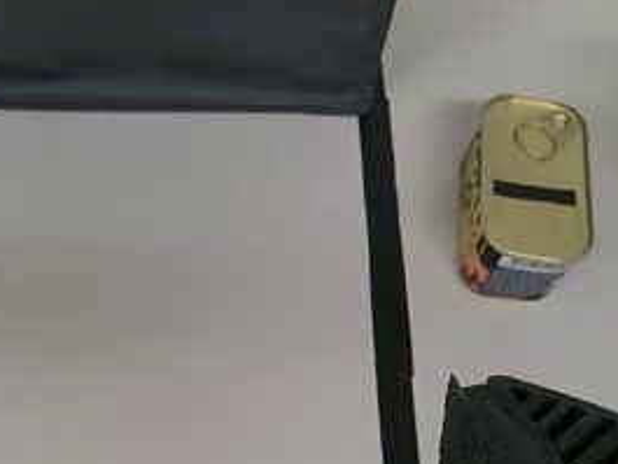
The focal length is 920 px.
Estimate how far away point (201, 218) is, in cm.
50.7
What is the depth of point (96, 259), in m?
0.494
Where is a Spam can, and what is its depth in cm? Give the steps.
Location: (525, 171)
Edge pixels: (525, 99), (525, 297)
Size in the image = 297 − 99 = 198 px
Real size ≈ 10.8 cm
Depth = focal length × real size / size in the image = 920 × 10.8 / 198 = 50.2 cm
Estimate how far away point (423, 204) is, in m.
0.514
